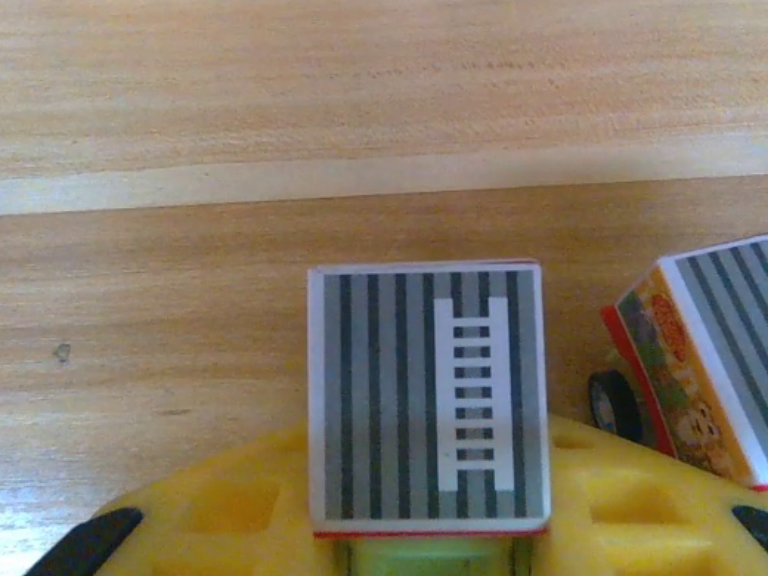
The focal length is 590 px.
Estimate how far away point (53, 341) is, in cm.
11.2
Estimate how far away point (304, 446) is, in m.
0.078
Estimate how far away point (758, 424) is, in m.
0.067
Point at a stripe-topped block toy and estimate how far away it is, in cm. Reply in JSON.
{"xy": [429, 443], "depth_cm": 6.0}
